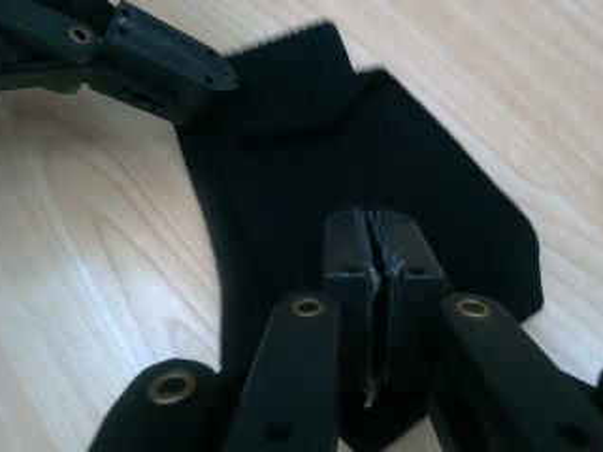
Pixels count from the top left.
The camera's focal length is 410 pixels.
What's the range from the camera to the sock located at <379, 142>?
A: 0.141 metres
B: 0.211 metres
A
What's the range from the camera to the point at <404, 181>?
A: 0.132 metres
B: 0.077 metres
A
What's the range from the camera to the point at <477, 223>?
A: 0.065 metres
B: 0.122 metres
B
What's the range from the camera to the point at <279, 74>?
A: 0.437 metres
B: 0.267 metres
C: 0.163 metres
C
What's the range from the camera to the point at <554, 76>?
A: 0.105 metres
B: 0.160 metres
B
